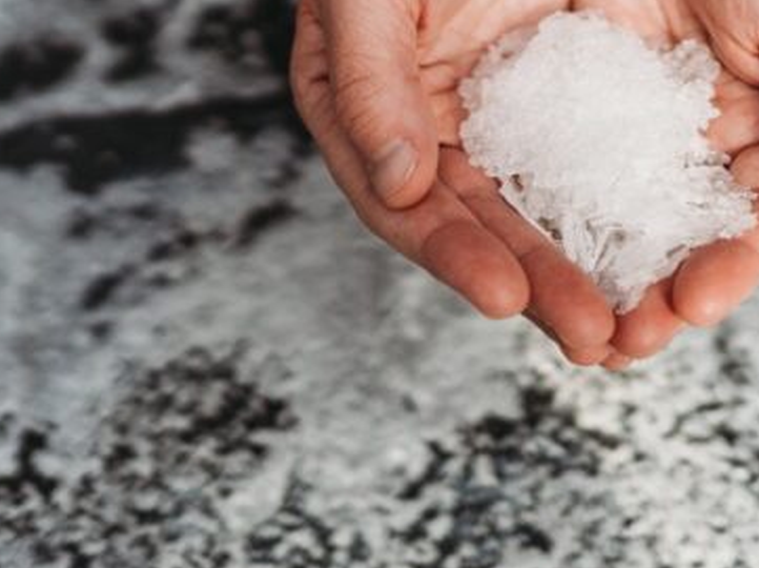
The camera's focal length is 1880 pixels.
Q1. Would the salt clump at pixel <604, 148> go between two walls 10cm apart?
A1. Yes.

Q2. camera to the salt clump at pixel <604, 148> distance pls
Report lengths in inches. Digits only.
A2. 20.7

